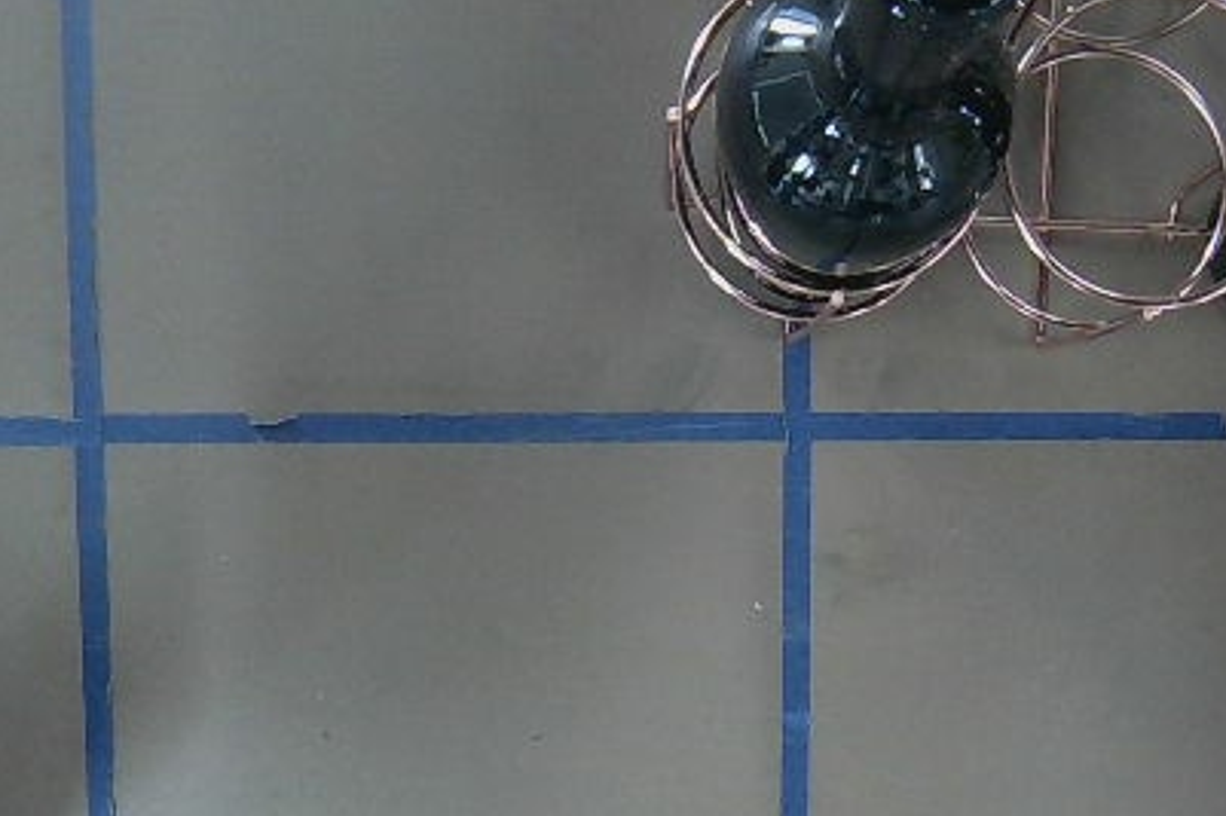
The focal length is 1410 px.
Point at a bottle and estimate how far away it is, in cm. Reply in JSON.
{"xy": [863, 74], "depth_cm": 28.9}
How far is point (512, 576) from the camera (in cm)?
49.5
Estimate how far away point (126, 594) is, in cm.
48.9
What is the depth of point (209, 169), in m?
0.477
